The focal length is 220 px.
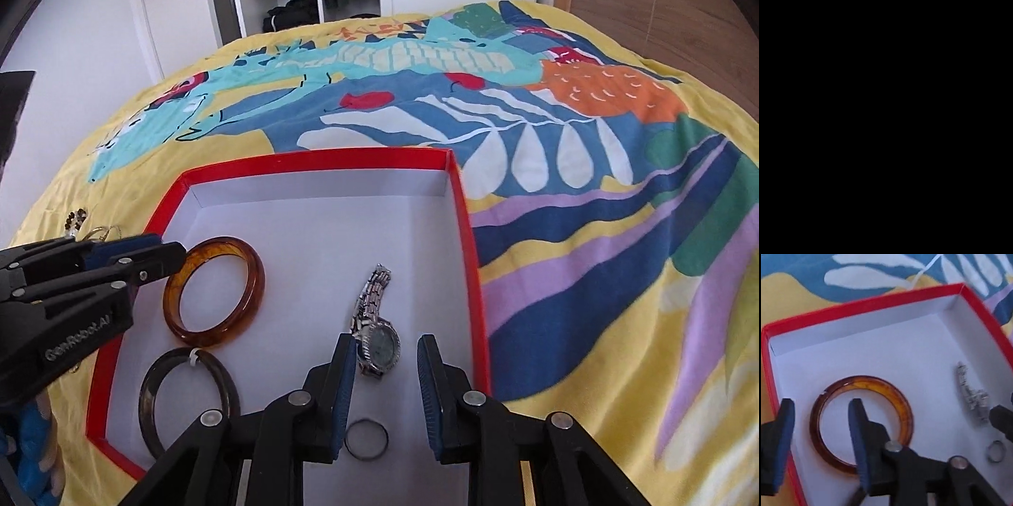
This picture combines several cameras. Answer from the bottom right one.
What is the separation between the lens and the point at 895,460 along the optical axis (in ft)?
0.261

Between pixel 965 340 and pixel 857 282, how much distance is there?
0.133 m

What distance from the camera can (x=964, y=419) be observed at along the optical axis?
18.6 cm

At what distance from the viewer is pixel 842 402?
0.167 metres

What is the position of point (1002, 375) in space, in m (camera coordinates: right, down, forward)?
(0.119, 0.000, 0.205)

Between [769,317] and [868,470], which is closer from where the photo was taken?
[868,470]

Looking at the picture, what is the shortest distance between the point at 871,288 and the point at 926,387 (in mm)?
122

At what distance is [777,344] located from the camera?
156 mm

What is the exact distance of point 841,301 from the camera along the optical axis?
212mm

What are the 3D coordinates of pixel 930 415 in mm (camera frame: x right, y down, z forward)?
(37, 29, 181)

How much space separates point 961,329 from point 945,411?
0.094m

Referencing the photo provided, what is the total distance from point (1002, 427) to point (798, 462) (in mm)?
152

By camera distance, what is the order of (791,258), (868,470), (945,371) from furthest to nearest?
(791,258)
(945,371)
(868,470)

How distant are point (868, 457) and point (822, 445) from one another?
7.2 cm

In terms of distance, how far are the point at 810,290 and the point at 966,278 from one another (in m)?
0.206

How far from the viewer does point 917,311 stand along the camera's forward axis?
211 mm

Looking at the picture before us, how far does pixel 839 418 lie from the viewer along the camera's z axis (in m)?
0.161

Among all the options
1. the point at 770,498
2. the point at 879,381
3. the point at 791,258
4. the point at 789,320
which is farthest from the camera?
the point at 791,258

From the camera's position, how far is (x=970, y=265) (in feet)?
0.948

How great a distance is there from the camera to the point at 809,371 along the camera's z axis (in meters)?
0.169

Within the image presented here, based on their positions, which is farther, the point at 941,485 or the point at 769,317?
the point at 769,317

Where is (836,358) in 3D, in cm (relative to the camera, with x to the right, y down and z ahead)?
(-4.2, -1.7, 18.1)

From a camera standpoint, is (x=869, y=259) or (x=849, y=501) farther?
(x=869, y=259)
